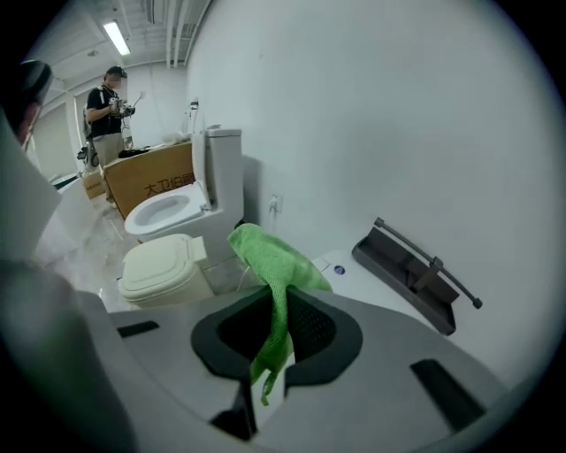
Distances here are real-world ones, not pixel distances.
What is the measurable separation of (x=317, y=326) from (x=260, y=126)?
0.640 m

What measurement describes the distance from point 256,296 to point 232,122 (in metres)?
0.917

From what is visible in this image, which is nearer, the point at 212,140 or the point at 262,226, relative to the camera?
the point at 212,140

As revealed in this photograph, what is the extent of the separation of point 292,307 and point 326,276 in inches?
5.98

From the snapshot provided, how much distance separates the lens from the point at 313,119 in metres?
0.302

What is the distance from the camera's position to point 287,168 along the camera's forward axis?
45.0 centimetres

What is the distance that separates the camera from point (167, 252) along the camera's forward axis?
34.3 centimetres

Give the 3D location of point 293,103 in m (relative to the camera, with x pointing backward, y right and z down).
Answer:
(-0.328, 0.031, -0.365)

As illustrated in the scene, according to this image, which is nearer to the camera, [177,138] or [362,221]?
[362,221]

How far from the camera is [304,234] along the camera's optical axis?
0.487m

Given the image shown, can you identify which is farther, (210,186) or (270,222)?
(270,222)

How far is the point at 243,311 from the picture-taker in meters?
0.068

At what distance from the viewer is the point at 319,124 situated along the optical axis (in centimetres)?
29.5

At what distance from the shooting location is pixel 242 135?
0.614 metres

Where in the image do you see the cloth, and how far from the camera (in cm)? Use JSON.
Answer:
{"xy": [273, 264], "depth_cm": 10.6}

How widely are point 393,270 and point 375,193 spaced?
0.564 feet

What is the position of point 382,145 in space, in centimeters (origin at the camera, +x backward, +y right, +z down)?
(-20.6, 19.7, -15.4)

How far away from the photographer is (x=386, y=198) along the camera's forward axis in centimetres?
23.8
